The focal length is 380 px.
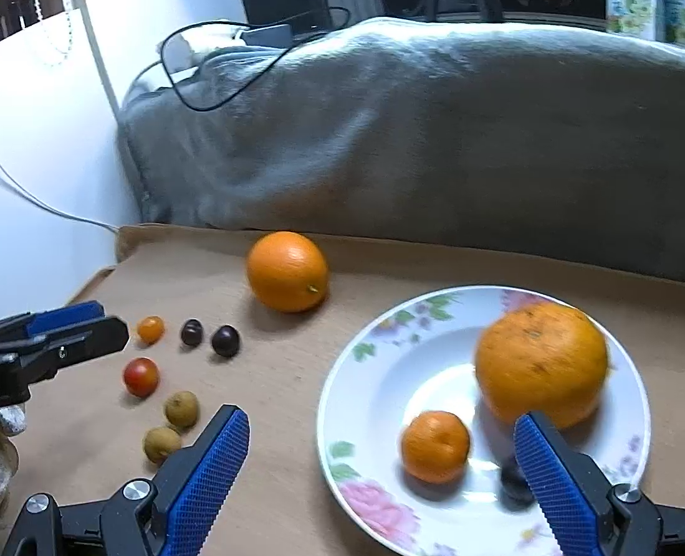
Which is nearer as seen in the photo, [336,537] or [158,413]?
[336,537]

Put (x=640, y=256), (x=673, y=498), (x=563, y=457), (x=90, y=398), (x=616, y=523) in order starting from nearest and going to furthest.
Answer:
(x=616, y=523) < (x=563, y=457) < (x=673, y=498) < (x=640, y=256) < (x=90, y=398)

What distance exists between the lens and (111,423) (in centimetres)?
26.9

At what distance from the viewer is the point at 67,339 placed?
5.88 inches

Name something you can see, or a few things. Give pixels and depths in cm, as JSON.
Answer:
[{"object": "small orange tomato", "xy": [150, 329], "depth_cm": 33.7}, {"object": "red tomato", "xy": [141, 376], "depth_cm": 28.2}, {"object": "small mandarin", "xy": [435, 446], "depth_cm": 16.6}, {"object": "floral white plate", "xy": [376, 390], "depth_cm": 22.1}]

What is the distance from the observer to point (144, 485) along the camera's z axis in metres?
0.069

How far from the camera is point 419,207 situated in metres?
0.293

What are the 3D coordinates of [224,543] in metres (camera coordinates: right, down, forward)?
(-0.072, 0.150, 0.175)

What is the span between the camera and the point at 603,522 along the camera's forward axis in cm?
5.2

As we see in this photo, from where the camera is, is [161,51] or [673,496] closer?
[673,496]

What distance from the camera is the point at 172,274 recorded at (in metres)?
0.425

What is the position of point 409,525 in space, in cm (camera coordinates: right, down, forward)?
(2.8, 11.2, 14.7)

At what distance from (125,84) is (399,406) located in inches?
21.89

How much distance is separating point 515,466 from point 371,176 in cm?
22.8

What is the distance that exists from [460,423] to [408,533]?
2.42 inches

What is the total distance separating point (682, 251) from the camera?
20.3 cm

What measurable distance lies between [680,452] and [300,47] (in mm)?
409

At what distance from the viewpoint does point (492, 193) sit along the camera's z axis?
0.261 m
